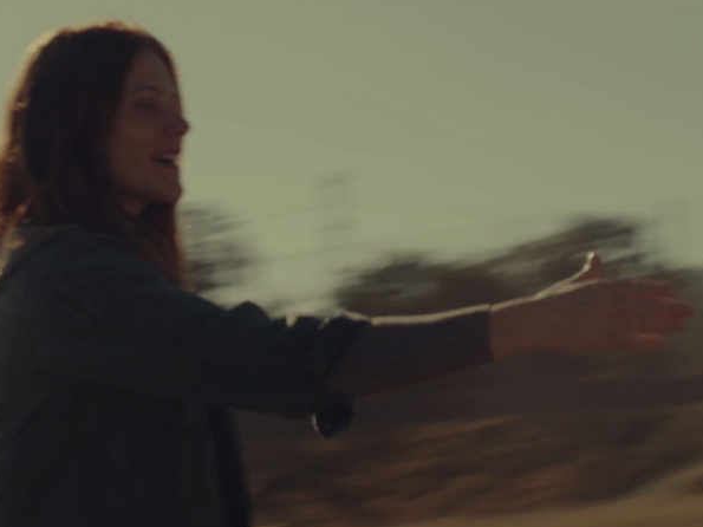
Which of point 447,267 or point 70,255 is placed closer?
point 70,255

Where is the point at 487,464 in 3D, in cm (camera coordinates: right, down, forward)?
(115, 171, 1837)

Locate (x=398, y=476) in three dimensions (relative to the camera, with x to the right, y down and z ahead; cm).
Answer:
(41, 184, 1870)

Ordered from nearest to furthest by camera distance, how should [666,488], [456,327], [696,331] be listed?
1. [456,327]
2. [666,488]
3. [696,331]

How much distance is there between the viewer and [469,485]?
18049 mm

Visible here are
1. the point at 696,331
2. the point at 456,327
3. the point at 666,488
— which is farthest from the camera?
the point at 696,331

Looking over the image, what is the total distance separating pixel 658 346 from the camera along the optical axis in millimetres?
2311

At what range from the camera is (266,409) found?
2.40 metres

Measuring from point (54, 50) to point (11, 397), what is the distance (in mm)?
442

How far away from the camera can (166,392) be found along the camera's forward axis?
95.9 inches

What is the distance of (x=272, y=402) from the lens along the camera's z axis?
239 centimetres

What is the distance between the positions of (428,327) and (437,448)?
664 inches

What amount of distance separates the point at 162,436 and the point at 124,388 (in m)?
0.08

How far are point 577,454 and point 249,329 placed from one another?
15.7 metres

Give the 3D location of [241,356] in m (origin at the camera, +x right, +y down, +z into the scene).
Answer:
(-0.12, 0.10, 2.38)

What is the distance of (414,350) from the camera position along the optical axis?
2359 mm

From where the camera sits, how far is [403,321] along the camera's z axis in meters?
2.41

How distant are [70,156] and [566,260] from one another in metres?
19.1

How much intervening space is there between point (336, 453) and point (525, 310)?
57.0ft

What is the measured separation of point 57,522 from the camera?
2.45 meters

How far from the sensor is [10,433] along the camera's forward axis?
100.0 inches

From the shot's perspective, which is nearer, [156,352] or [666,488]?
[156,352]
